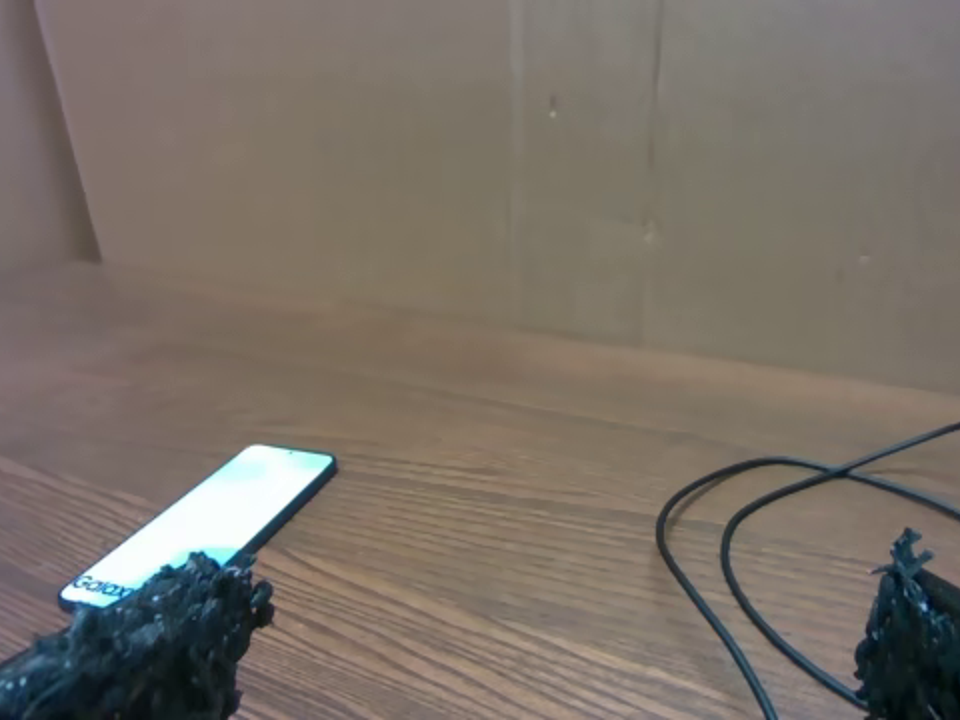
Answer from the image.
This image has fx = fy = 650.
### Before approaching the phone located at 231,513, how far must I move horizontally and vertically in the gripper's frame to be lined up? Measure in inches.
Left by 8.3 in, then down by 7.3 in.

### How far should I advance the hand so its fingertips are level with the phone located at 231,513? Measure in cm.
Approx. 25.4 cm.

